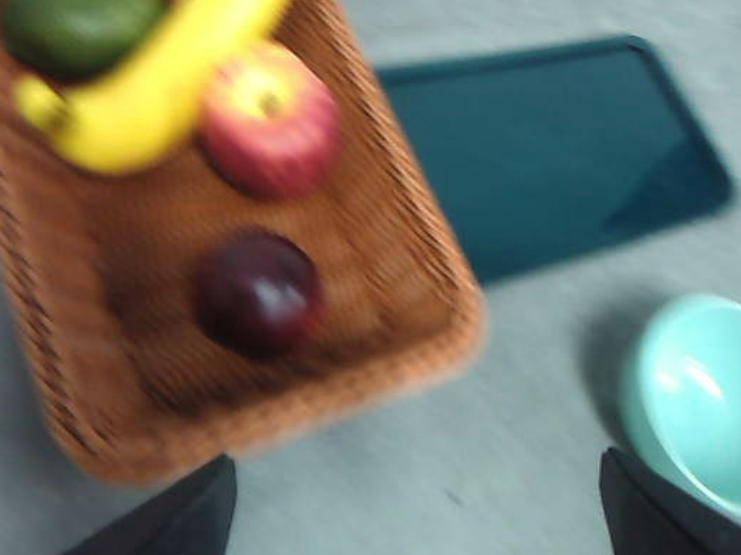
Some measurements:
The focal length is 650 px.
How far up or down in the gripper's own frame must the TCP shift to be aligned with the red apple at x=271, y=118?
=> The up/down move of the end effector in its own frame that lines it up with the red apple at x=271, y=118 is 49 mm up.
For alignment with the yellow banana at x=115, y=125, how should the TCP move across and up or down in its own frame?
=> For the TCP to aim directly at the yellow banana, the required in-plane correction is 143 mm left and 46 mm up.
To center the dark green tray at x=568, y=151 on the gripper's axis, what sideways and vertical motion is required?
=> For a straight-on approach to the dark green tray, shift the end effector 104 mm right and 17 mm up.
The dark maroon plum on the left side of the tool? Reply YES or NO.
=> YES
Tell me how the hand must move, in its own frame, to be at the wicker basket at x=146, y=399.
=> Using the gripper's own axes, the move from the fingertips to the wicker basket at x=146, y=399 is 131 mm left, 75 mm down and 171 mm forward.
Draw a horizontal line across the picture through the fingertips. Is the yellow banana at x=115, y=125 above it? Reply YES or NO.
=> YES.
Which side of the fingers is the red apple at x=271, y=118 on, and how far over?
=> In the left-right direction, the red apple at x=271, y=118 is displaced from the claw by 73 mm left.
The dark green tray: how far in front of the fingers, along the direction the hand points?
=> To be level with the dark green tray, the gripper must still advance 371 mm.
